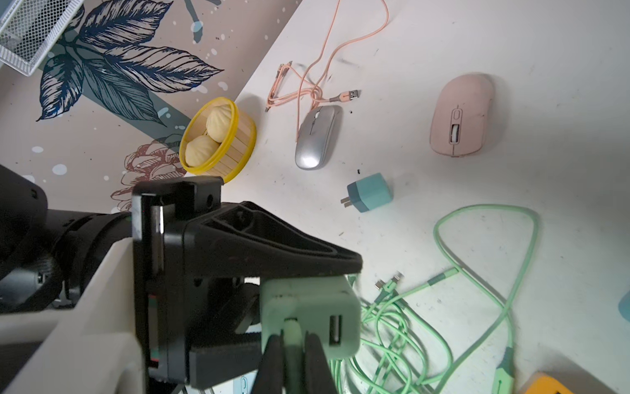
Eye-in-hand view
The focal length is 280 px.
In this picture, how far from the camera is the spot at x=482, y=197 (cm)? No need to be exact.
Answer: 33 centimeters
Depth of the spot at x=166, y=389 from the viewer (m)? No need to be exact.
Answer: 0.13 meters
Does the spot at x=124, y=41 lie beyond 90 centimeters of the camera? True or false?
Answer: false
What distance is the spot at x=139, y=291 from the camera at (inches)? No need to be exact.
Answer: 5 inches
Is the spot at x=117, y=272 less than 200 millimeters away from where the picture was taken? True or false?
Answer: true
